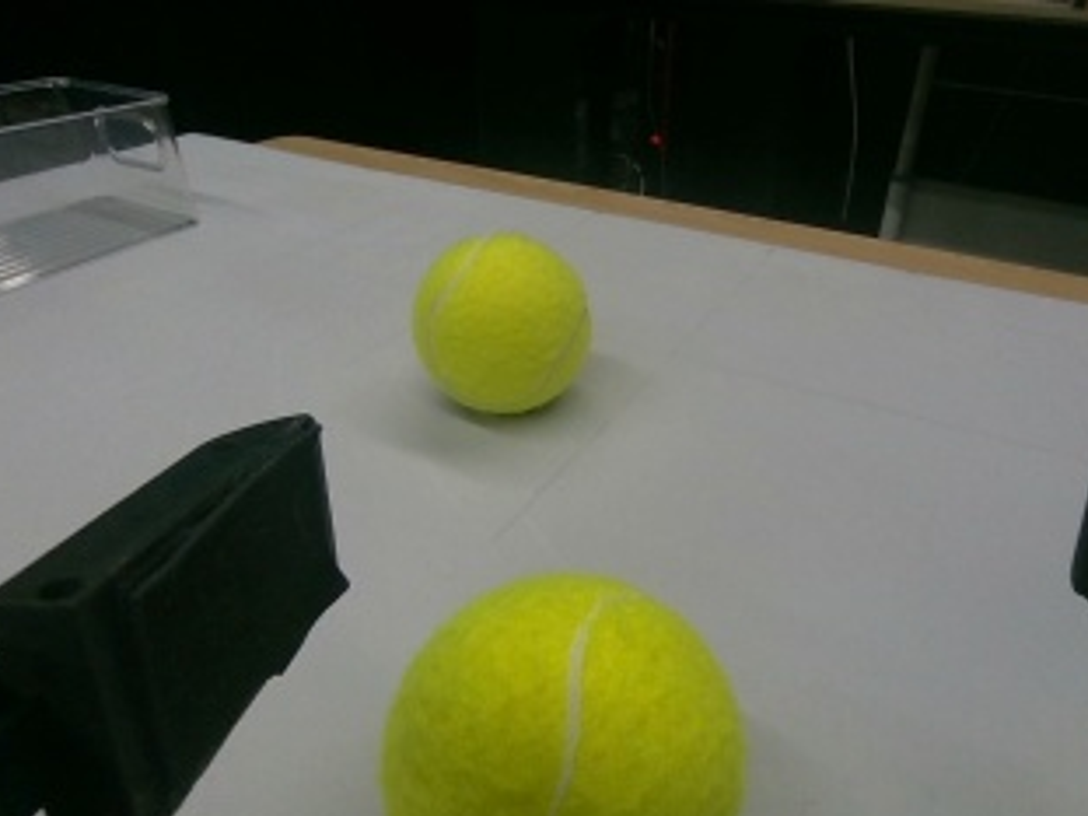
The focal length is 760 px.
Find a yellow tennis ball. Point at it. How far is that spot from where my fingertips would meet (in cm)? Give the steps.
Where the fingertips would meet: pixel (699, 464), depth ≈ 11.2 cm
Yellow tennis ball: pixel (564, 730), depth ≈ 11.4 cm
Ahead = object depth - fingertip depth = 11.4 - 11.2 = 0.2 cm
Right of the fingertips ≈ -2.0 cm
Down from the fingertips ≈ 4.0 cm
Total distance = √(ahead² + right² + down²) = √(0.2² + (-2.0)² + 4.0²) = 4.5 cm
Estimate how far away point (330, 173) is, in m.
0.542
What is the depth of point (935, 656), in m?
0.204
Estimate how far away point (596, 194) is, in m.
0.567
